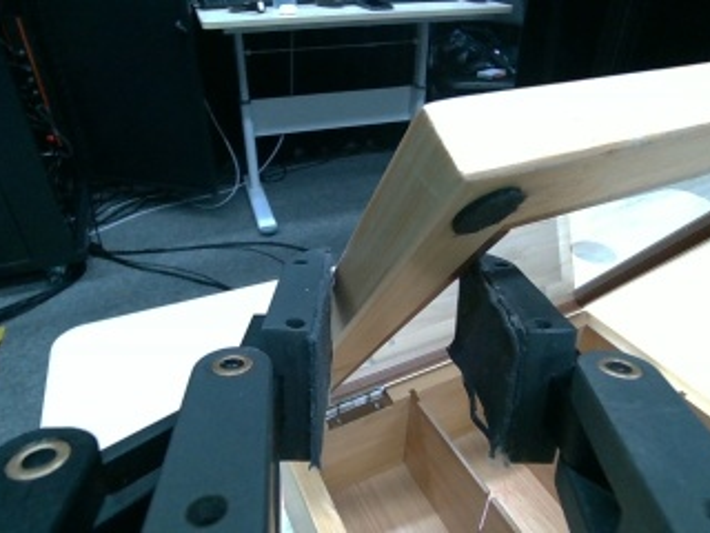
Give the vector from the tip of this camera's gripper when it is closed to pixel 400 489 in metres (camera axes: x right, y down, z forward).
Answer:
(0.019, 0.135, 0.192)

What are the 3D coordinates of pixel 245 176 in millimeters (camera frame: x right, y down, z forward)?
(-484, -396, 2114)

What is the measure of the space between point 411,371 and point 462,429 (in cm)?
7.5

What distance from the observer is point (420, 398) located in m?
0.274

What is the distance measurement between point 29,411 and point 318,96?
149.9cm

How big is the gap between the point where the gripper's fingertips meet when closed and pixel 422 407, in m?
0.177

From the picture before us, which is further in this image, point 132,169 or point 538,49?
point 132,169

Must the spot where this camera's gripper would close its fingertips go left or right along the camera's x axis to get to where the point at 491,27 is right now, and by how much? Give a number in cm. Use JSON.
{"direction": "right", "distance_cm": 65.4}

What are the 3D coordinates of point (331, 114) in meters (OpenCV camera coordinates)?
(-0.100, -0.651, 2.054)

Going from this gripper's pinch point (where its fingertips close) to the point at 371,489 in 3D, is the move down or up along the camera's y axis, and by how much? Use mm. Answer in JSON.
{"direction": "down", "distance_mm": 135}

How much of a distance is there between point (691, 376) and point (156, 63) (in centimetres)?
176.1

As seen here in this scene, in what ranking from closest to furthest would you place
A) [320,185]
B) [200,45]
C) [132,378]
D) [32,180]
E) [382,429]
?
[382,429], [132,378], [32,180], [200,45], [320,185]

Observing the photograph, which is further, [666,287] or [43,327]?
[43,327]

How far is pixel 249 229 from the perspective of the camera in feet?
6.033

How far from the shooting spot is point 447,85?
220.4 cm

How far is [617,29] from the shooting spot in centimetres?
139.0

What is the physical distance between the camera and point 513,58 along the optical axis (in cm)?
229.3

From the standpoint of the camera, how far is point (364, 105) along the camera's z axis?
2.090 m

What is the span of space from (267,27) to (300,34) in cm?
44.5

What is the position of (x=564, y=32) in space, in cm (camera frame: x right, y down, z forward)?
(59.4, -66.3, 135.2)

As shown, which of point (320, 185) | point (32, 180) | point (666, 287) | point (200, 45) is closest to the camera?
point (666, 287)

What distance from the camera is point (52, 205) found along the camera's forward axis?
4.569ft

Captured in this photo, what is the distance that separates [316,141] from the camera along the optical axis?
2.373m

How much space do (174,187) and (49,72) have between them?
1.878 ft

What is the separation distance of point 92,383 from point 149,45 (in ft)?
5.153

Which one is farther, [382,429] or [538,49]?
[538,49]

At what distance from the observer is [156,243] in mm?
1740
